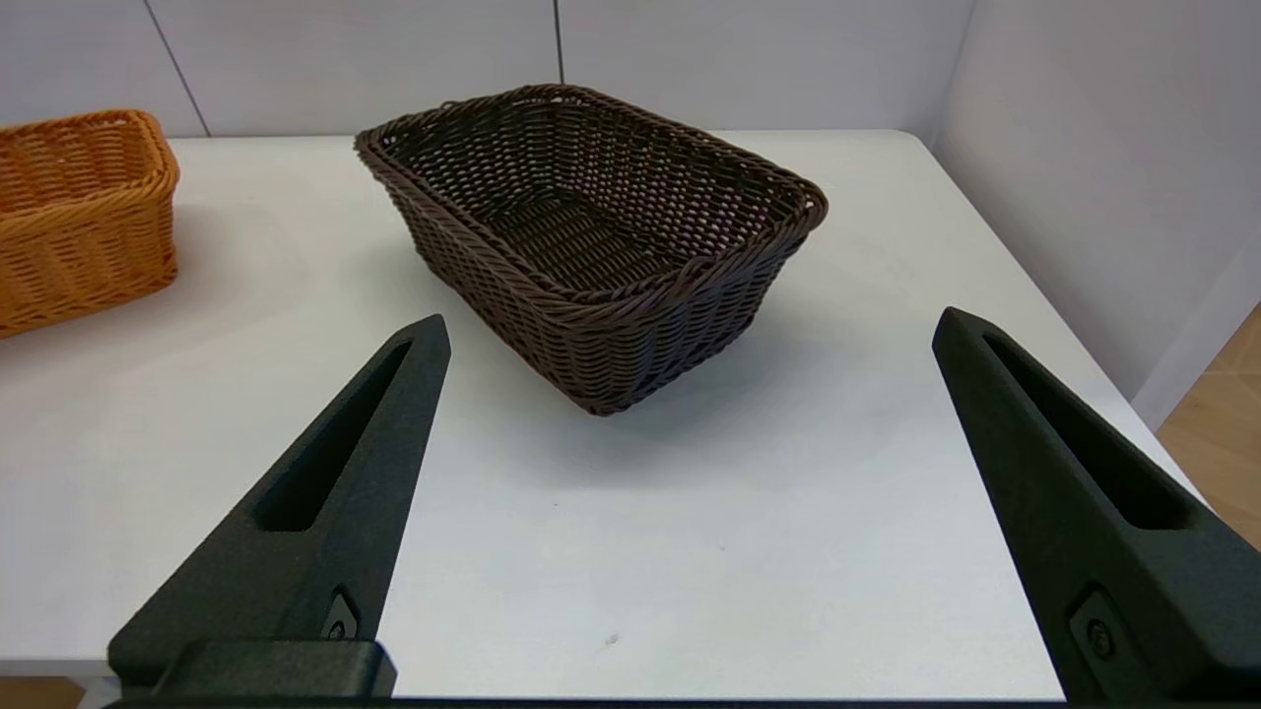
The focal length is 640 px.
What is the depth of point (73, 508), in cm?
34.2
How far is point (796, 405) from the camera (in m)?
0.39
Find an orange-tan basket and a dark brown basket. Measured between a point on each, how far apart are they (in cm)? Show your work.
Orange-tan basket: at (90, 170), depth ≈ 54.8 cm
Dark brown basket: at (611, 229), depth ≈ 52.6 cm
Offset across the image ≈ 45.7 cm
Depth offset = 54.8 − 52.6 = 2.2 cm
Total distance = √(offset across the image² + depth offset²) = √(45.7² + 2.2²) = 45.8 cm
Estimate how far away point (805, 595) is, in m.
0.29
